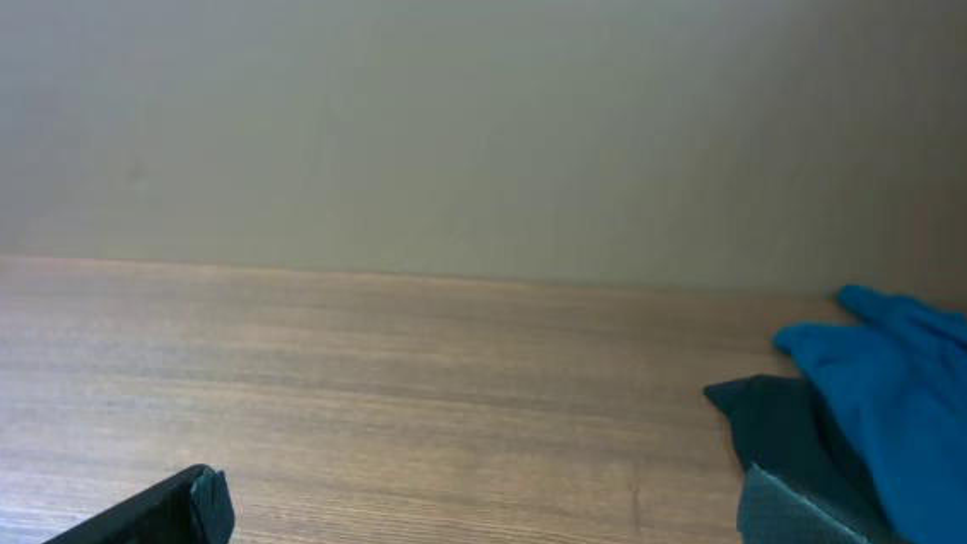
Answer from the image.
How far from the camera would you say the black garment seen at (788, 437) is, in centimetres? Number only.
36.9
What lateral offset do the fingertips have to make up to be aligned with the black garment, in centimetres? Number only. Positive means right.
20.1
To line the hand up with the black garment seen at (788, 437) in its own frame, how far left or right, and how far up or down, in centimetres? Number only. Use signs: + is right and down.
20.1, 17.1
